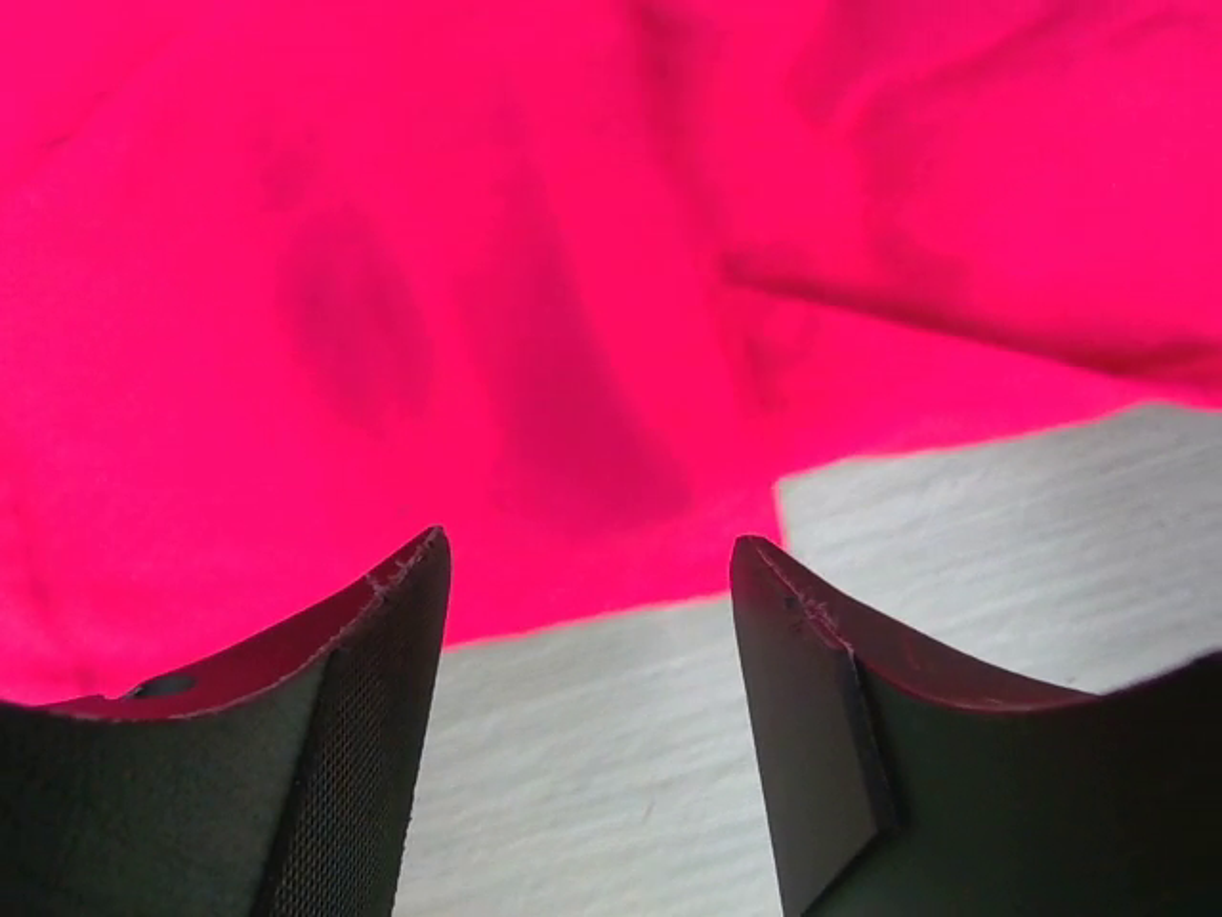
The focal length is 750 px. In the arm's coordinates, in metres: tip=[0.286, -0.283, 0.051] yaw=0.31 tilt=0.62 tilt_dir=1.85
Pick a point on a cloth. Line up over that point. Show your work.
Cloth: pixel (541, 276)
Where the gripper would land: (593, 501)
Gap right in the picture ~ -0.011 m
Gap up in the picture ~ 0.053 m
Picture right, in the arm's axes = (cos(yaw), sin(yaw)) = (cos(0.31), sin(0.31)) = (0.952, 0.305)
Picture up, in the arm's axes = (-sin(yaw), cos(yaw)) = (-0.305, 0.952)
Move = gap right * picture right + gap up * picture up = -0.011 * (0.952, 0.305) + 0.053 * (-0.305, 0.952) = (-0.027, 0.047) m
Target = tip + move = (0.286, -0.283) + (-0.027, 0.047) = (0.259, -0.236) m
Length of the move = sqrt((-0.027)**2 + 0.047**2) = 0.054 m
Lined up before moving (within 0.02 m)? 0.054 >= 0.02, so no
